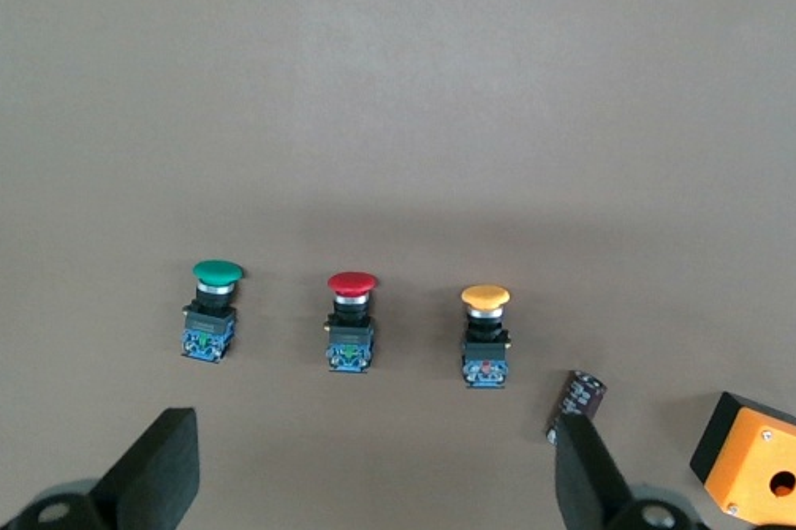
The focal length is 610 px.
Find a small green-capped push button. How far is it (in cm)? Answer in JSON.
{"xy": [214, 272], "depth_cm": 49.4}
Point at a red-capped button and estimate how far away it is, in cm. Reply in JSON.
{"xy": [350, 282], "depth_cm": 49.6}
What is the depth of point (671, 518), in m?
0.10
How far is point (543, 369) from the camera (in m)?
0.53
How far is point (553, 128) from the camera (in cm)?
49.7
